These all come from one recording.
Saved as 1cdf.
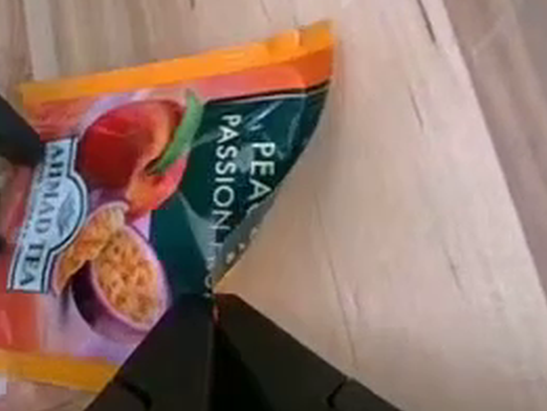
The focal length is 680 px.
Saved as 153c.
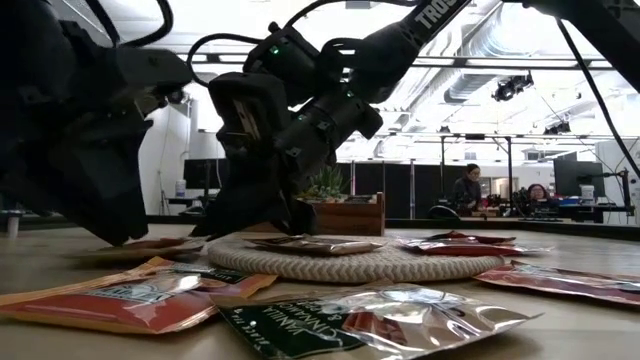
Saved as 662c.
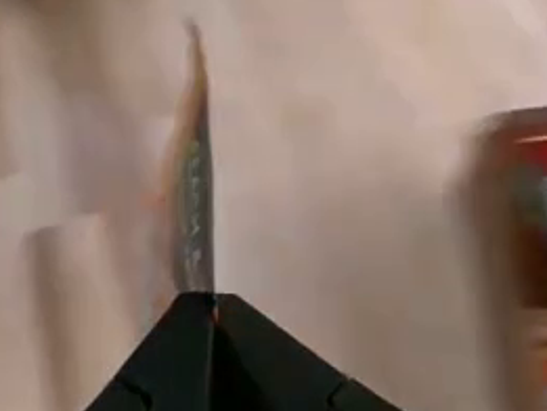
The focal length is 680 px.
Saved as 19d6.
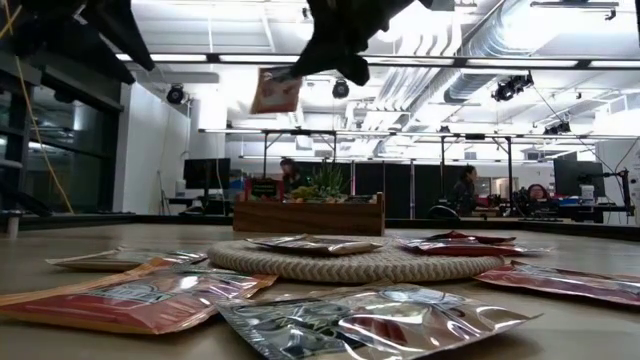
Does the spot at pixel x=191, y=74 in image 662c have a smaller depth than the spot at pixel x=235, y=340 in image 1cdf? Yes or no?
No
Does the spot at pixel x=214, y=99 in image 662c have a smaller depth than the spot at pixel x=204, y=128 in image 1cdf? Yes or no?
No
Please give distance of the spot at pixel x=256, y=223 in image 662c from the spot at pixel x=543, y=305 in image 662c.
About 14 cm
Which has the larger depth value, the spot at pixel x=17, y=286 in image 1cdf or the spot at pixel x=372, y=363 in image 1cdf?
The spot at pixel x=17, y=286 in image 1cdf
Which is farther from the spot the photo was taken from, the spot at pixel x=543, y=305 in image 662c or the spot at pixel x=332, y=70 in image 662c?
The spot at pixel x=332, y=70 in image 662c
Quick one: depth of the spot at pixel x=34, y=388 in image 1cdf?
About 13 cm
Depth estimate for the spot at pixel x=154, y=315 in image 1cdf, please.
About 12 cm
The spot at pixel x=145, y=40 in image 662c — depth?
About 41 cm
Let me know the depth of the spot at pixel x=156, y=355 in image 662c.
About 8 cm
